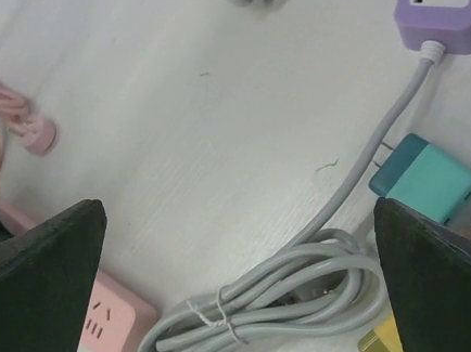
If the teal plug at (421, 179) were pushed to the right in the image, would it end up nearer the photo's centre? Answer: no
Suppose a robot must pull the teal plug, not push it, so it ends up further off-centre in the image. Which side of the teal plug should the gripper hold, right or left? Answer: right
